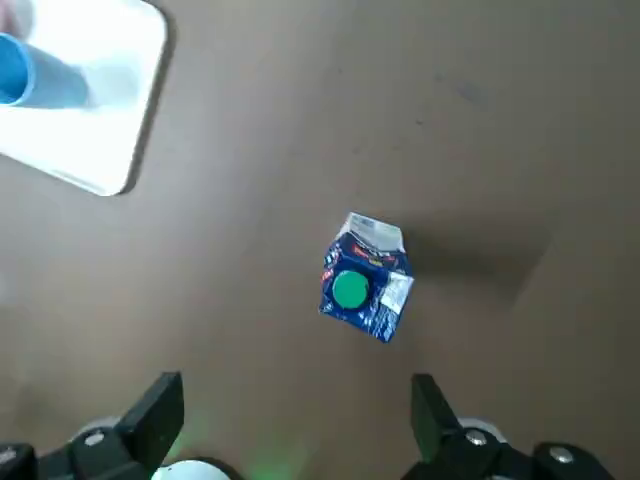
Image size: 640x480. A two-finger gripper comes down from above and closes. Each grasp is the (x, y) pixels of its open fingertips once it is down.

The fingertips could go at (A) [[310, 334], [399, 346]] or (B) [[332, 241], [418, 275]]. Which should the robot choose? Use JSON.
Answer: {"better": "B", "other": "slips"}

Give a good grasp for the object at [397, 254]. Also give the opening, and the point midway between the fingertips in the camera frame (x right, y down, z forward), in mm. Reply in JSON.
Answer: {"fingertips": [[321, 266], [409, 296]], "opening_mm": 90, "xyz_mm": [43, 39, 378]}

